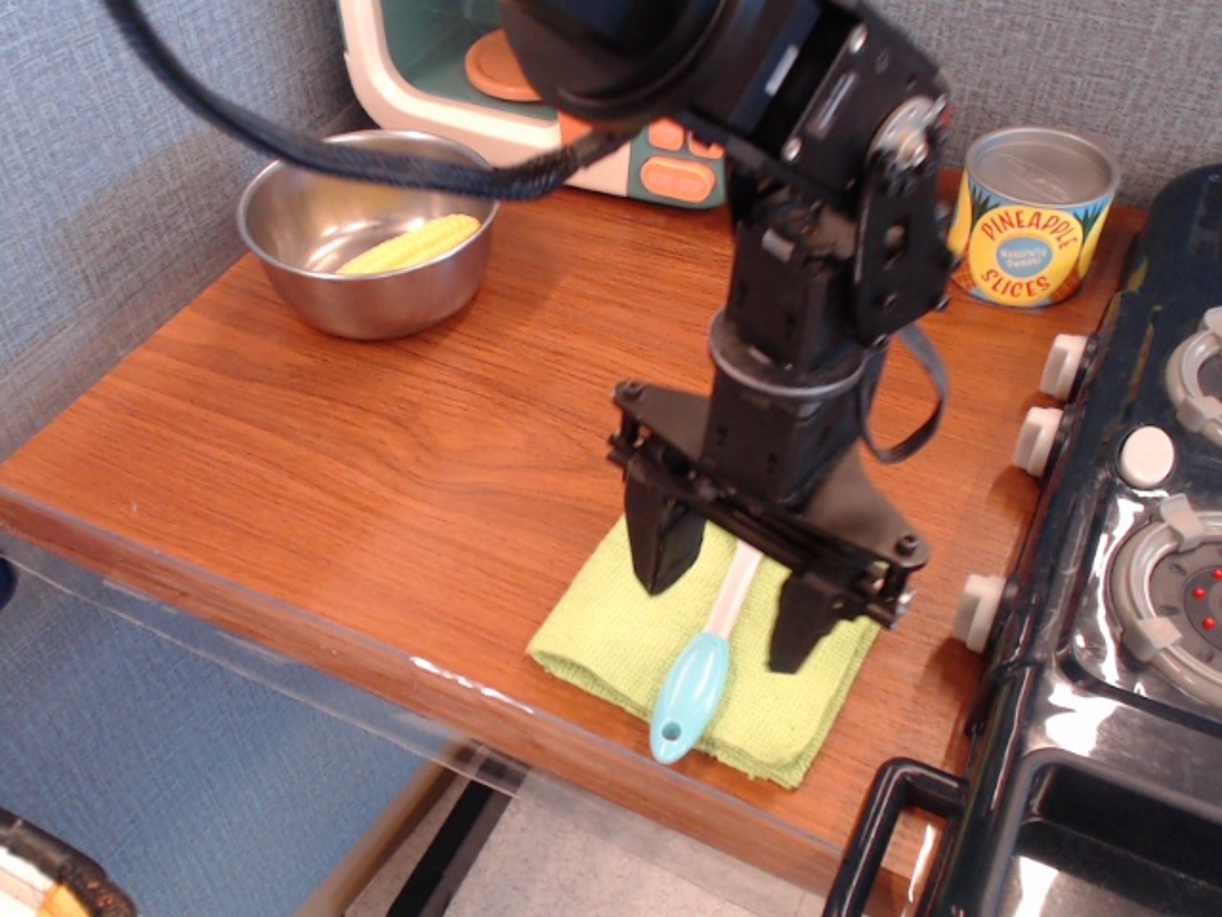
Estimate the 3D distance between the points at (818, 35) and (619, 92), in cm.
5.1
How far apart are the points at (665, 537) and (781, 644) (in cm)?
4.8
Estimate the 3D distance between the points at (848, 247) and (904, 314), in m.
0.03
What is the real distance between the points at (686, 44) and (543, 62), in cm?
2.4
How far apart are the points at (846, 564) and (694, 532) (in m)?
0.07
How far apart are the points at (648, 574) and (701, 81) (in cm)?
20.9
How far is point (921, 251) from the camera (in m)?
0.27
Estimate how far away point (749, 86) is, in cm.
20.9
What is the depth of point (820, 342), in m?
0.28
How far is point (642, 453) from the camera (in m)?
0.35
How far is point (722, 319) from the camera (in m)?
0.30
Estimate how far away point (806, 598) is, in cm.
32.1
